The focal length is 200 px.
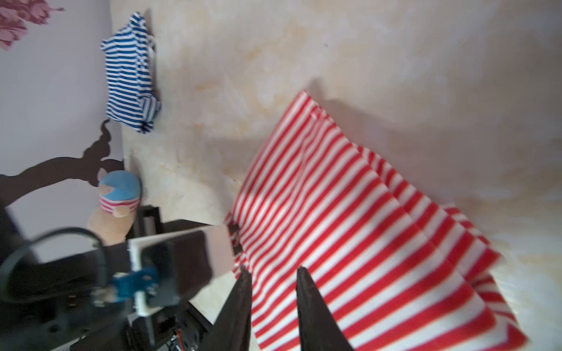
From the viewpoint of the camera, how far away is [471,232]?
114mm

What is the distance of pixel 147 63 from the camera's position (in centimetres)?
34.5

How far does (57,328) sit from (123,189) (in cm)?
32.4

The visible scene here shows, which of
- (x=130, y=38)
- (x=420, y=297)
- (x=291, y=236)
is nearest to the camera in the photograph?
(x=420, y=297)

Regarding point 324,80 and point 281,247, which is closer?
point 324,80

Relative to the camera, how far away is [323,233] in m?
0.164

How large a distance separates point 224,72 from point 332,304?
250 mm

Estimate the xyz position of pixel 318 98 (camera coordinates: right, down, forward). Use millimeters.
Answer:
(39, -56, 168)

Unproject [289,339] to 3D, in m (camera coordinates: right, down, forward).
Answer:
(0.016, 0.161, 0.197)

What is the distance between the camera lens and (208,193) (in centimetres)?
28.7

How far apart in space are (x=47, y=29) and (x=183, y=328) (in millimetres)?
662

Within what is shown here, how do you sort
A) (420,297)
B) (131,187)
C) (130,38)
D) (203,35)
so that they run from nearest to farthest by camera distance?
(420,297) → (203,35) → (130,38) → (131,187)

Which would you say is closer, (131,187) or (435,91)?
(435,91)

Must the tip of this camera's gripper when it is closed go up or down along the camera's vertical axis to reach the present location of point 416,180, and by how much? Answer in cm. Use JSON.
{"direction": "up", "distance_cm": 4.3}

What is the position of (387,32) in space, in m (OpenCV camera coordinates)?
(0.077, -0.087, 0.134)

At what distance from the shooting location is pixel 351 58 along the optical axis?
149 mm

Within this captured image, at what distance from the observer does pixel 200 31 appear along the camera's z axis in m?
0.262

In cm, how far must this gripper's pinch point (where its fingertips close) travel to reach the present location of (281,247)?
10.7

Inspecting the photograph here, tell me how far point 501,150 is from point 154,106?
0.421m

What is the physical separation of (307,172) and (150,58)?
0.351m

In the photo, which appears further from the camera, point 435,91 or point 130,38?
point 130,38

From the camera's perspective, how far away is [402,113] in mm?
133

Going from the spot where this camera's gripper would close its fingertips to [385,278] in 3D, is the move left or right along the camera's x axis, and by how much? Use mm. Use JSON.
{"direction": "right", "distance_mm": 75}

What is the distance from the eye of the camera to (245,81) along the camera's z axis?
0.220m

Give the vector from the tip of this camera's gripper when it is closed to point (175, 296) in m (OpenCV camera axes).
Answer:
(-0.052, 0.015, 0.013)

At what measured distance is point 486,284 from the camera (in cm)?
11.0

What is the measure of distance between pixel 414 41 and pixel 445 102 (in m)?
0.041
